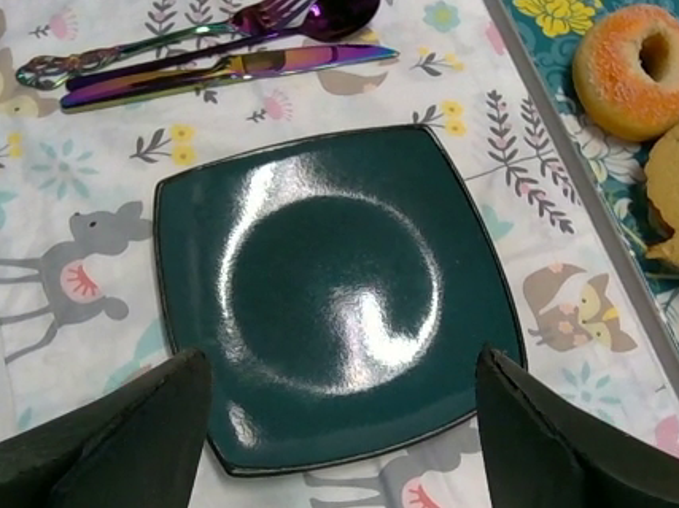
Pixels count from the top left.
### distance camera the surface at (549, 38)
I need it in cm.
43.9 cm.

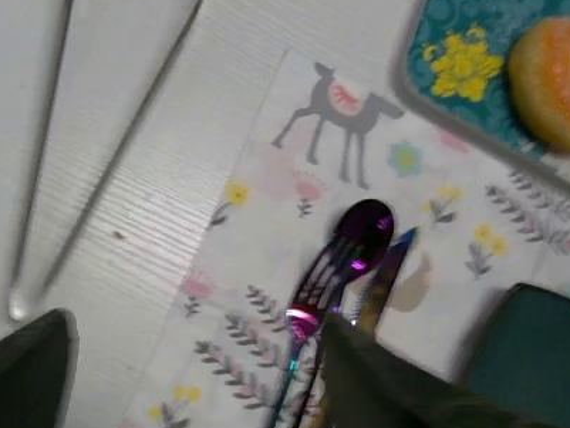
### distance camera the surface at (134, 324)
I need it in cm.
31.8 cm.

